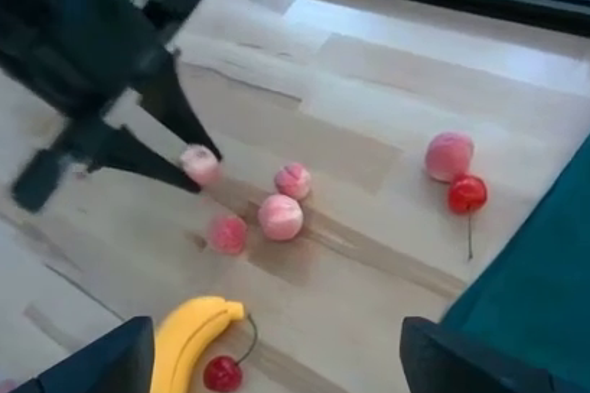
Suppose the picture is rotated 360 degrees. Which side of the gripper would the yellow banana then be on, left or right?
left
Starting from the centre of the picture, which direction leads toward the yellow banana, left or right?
left
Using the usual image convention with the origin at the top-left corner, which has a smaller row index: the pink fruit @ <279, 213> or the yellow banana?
the pink fruit
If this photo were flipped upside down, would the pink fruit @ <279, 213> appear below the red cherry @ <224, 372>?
yes
